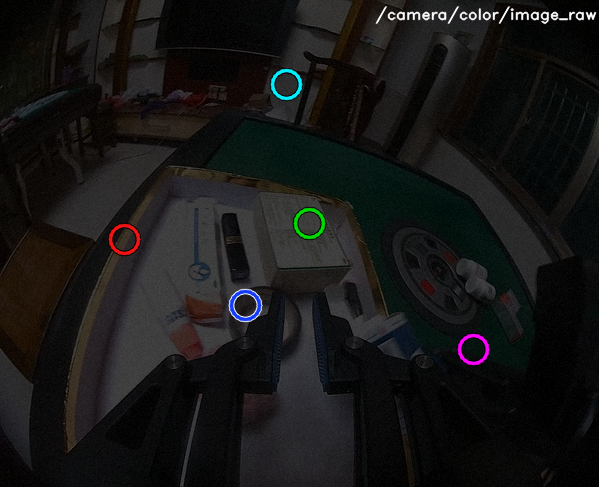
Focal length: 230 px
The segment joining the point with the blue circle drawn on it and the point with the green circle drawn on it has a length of 9.4 centimeters.
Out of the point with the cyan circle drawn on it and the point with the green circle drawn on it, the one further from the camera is the point with the cyan circle drawn on it.
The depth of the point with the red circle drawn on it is 14.7 centimeters.
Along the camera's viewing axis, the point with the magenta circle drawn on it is 21.8 centimeters out.
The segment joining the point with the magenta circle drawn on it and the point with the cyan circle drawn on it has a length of 214.3 centimeters.
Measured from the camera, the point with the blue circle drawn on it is 17.6 centimeters away.
